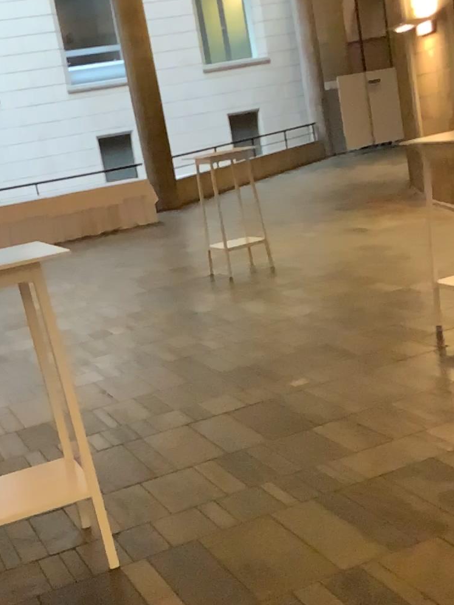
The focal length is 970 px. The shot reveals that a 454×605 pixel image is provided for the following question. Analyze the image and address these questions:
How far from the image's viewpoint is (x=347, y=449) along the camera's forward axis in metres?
4.23

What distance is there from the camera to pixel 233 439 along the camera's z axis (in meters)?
4.60

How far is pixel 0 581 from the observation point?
3.56m

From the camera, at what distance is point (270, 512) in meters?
3.73

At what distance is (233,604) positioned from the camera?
10.1 feet

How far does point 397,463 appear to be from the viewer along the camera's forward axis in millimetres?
3986
